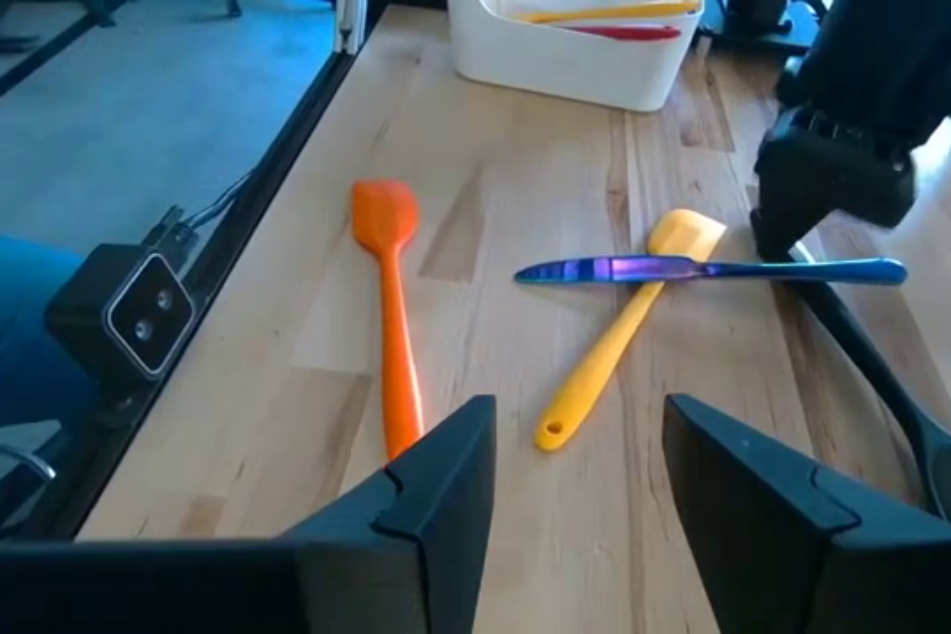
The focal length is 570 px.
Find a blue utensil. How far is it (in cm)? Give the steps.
Position in the image: (881, 272)
Edges: (525, 269), (906, 271)
Size in pixels = sqrt((906 - 525)^2 + (271 - 269)^2) = 381 px
Physical size: about 22.5 cm
Depth = focal length * physical size / size in pixels = 570 * 22.5 / 381 = 33.7 cm
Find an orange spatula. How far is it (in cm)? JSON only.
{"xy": [384, 203], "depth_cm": 35.2}
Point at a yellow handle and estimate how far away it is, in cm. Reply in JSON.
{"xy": [580, 393], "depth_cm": 27.8}
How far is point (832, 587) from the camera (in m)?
0.057
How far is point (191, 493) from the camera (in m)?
0.236
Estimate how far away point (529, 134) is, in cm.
43.1
